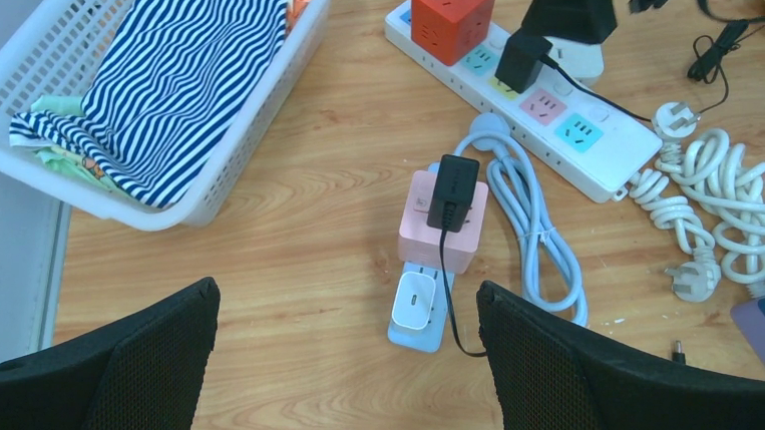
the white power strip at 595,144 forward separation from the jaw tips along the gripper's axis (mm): 242
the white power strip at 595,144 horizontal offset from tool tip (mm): right by 226
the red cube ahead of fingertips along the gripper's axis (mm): 331
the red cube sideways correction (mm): right by 89
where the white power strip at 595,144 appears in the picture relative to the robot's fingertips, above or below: above
